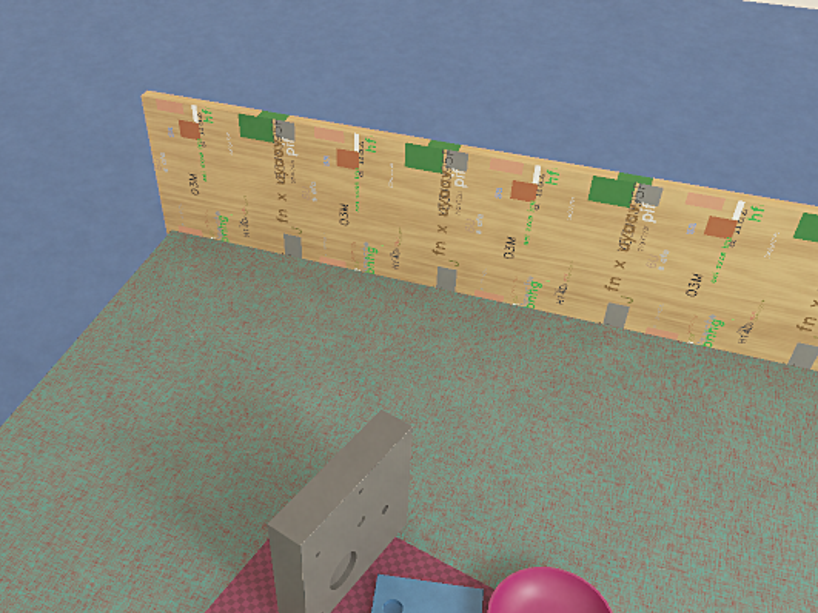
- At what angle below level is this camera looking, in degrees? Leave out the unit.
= 40
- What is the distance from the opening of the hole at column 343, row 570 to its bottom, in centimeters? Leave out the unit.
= 0.7
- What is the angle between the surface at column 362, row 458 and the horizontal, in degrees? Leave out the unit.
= 0
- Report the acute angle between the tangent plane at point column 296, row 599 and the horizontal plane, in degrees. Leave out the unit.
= 90
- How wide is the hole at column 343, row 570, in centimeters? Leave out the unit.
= 5.0
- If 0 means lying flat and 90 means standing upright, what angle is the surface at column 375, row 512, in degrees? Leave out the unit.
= 90
